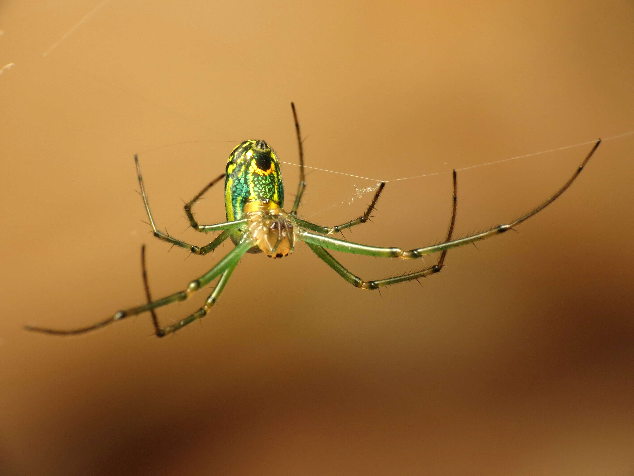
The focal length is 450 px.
In the real world, how long is the spider at (283, 232)?
1) 2.0 inches
2) 1.2 inches
3) 3.4 inches
4) 0.7 inches
2
